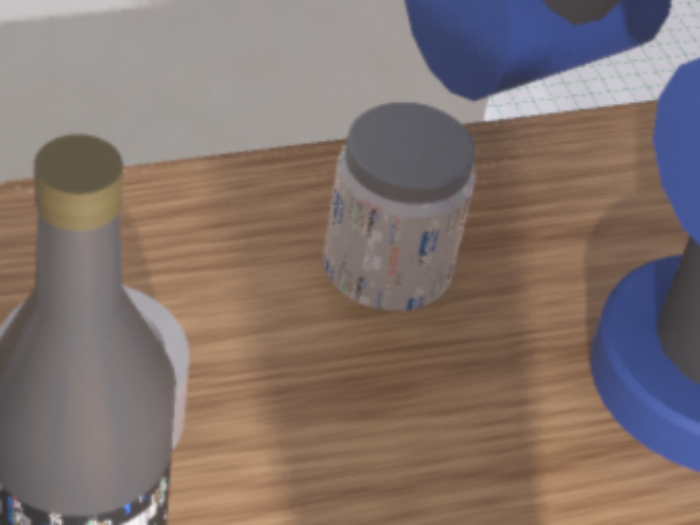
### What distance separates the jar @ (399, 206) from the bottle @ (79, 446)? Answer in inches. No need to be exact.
12 in

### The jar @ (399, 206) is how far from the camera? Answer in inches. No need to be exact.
35 in

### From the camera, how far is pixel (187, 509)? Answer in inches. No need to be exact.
33 in

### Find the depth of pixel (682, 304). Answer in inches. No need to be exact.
34 in

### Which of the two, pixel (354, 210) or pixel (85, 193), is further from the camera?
pixel (354, 210)

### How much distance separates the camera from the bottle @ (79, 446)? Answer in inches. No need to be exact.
24 in

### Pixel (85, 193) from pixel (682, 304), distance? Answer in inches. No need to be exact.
16 in

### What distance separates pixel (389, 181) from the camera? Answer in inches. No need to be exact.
34 in

